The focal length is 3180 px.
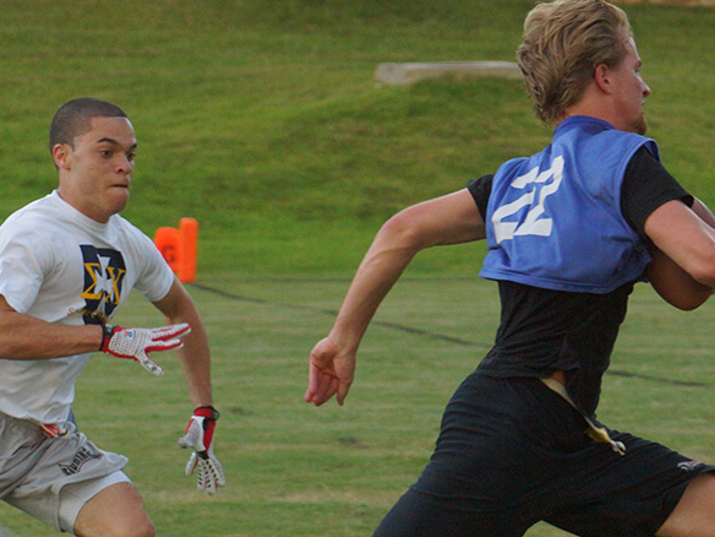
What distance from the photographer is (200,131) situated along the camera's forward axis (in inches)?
2196

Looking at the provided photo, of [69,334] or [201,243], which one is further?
[201,243]

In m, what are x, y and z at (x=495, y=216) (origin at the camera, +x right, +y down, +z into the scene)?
(0.36, -0.14, 8.34)

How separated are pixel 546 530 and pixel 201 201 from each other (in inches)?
1365

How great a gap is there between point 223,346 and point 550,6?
16095 mm

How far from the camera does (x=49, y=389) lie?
9.93 m

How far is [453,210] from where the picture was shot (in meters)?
8.63

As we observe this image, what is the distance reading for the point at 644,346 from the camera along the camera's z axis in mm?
24529

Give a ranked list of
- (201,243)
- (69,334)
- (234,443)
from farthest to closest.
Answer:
(201,243)
(234,443)
(69,334)

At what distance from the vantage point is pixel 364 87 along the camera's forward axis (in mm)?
58807

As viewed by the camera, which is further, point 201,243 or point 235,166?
point 235,166

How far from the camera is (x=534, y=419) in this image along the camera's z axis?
8079 mm

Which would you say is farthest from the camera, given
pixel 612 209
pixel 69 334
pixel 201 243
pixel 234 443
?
pixel 201 243

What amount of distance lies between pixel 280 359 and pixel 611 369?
2.50m

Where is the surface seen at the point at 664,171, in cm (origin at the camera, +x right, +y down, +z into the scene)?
(74, -24, 771)

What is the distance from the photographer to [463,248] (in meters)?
42.9

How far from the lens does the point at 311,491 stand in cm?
1450

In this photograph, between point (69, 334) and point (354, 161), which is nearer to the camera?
point (69, 334)

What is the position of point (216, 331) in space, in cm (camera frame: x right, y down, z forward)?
(-116, 52, 2613)

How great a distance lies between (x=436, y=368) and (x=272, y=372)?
1.24m

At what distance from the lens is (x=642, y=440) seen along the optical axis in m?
8.73

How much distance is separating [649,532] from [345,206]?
1569 inches

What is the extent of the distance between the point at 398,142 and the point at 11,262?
44.1 meters
